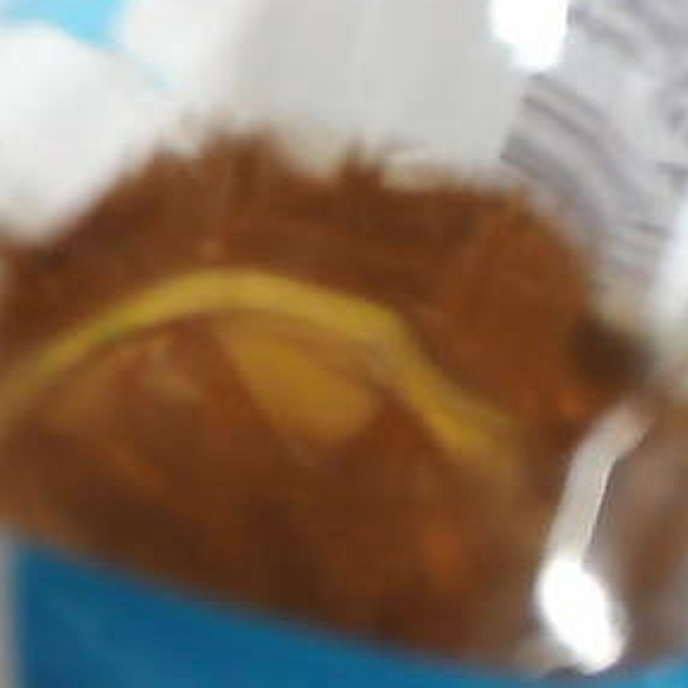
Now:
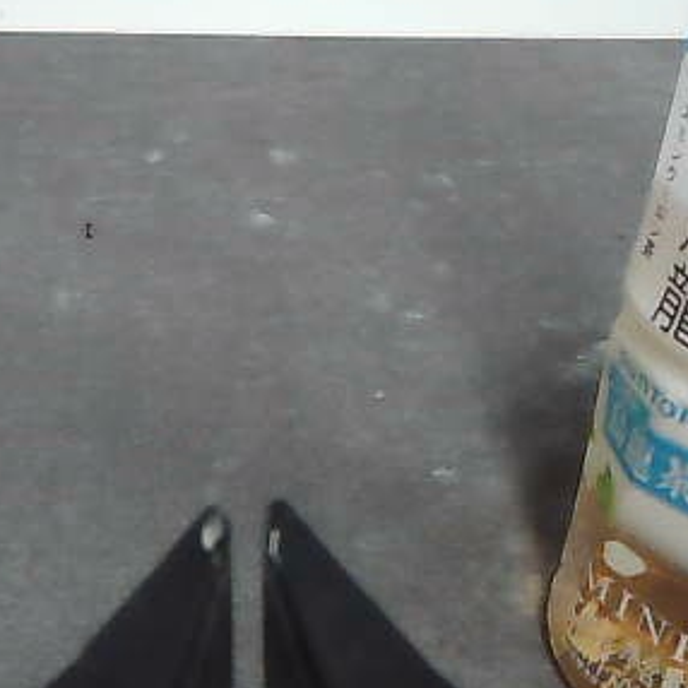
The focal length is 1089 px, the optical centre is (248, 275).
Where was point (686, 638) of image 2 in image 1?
out of view
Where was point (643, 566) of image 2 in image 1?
out of view
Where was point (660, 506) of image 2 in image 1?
out of view
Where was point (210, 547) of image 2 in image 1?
on the gripper
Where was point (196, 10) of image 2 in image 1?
out of view
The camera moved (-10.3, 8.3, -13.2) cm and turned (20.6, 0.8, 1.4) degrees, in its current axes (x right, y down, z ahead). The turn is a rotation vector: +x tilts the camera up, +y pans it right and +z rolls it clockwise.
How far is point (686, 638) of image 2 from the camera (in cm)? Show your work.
In image 1: out of view, so can't triangulate
Depth: about 23.8 cm
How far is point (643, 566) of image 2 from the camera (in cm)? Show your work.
In image 1: out of view, so can't triangulate
Depth: about 23.8 cm
